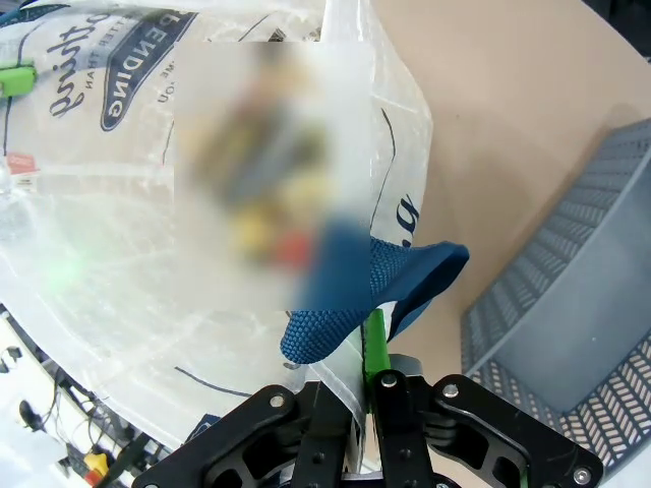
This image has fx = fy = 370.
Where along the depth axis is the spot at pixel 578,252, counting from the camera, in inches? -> About 8.1 inches
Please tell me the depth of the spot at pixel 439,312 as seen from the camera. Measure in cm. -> About 36.5 centimetres
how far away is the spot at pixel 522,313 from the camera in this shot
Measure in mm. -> About 225 millimetres
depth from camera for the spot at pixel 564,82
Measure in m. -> About 0.287 metres
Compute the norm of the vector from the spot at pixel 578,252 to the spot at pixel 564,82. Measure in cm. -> About 20.0 centimetres
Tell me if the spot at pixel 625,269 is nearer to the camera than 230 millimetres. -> No
